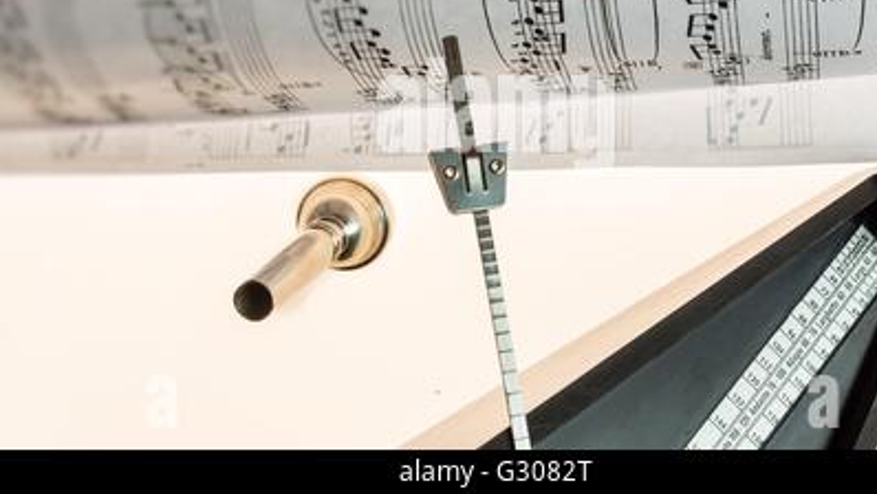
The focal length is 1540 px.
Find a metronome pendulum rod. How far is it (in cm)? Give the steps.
Position in the image: (483, 195)
Opposite edges: (448, 40), (523, 446)
Size in the image = √((523 − 448)² + (446 − 40)²) = 413 px
Physical size ≈ 13.0 cm
Depth = focal length × physical size ÷ size in the image = 1540 × 13.0 ÷ 413 = 48.5 cm
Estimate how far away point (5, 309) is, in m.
0.581
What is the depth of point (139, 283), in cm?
57.7
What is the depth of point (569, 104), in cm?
55.0
